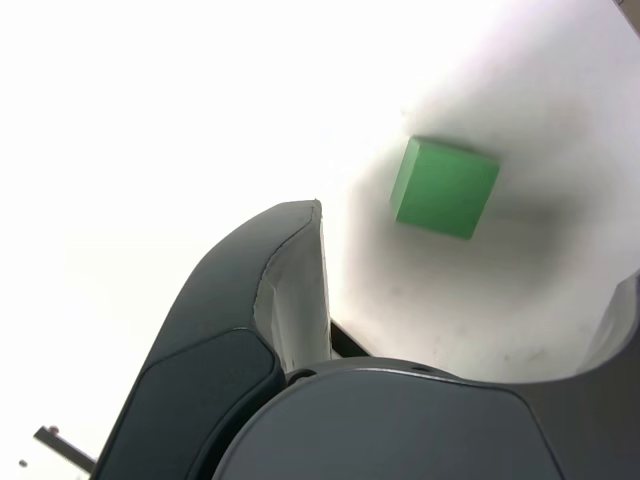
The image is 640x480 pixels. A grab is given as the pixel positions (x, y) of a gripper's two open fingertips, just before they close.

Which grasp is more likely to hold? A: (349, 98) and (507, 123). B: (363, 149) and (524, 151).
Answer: B

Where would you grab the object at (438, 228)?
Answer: [[367, 151], [502, 207]]

